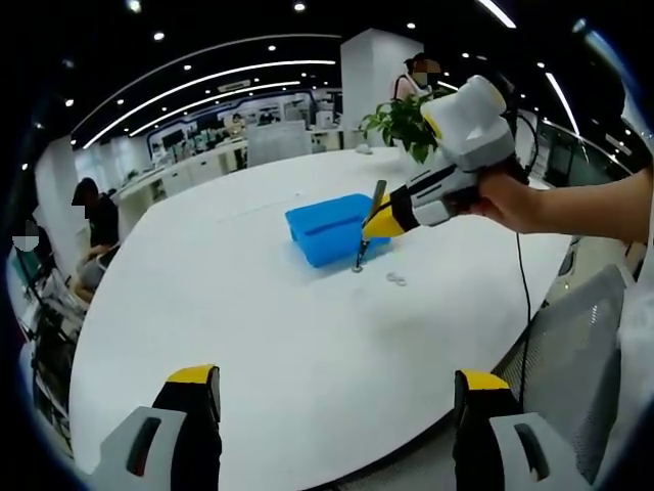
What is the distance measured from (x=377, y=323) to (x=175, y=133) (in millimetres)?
5600

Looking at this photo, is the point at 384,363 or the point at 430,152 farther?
the point at 430,152

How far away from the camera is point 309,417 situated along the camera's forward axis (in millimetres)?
170

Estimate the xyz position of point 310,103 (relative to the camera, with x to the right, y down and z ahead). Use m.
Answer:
(-0.703, -4.083, 4.321)

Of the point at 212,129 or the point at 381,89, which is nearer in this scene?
the point at 381,89

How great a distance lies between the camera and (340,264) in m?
0.344

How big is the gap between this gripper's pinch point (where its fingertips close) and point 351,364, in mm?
111

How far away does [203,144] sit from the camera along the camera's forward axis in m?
3.713

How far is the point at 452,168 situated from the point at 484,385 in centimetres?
19.3

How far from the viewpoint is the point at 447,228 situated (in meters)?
0.418

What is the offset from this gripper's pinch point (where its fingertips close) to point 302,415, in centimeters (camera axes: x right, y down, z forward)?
(-3.8, 9.0, 5.6)

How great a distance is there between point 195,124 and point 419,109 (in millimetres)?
5353

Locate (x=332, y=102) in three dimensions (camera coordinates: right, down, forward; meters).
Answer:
(-0.136, -4.226, 4.464)

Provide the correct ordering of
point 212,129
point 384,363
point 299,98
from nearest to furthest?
point 384,363 < point 212,129 < point 299,98

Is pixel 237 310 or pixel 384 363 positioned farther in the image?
pixel 237 310

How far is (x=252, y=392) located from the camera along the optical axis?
189mm

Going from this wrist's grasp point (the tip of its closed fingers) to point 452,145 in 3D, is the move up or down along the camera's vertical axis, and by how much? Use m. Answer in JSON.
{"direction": "up", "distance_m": 0.158}

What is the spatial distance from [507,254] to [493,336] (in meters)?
0.224

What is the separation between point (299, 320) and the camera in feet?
0.865

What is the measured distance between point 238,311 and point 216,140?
534.5 centimetres

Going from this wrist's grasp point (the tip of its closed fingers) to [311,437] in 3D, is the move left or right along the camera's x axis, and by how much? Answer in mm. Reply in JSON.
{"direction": "left", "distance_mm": 29}

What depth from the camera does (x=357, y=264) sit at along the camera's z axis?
336mm

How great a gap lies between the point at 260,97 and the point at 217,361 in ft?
18.796

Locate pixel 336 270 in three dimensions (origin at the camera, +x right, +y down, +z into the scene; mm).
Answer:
(-2, 9, 333)

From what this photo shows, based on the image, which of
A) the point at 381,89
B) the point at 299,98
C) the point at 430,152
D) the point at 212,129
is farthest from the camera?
the point at 299,98

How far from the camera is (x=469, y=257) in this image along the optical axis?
34.2cm

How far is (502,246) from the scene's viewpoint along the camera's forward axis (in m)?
0.364
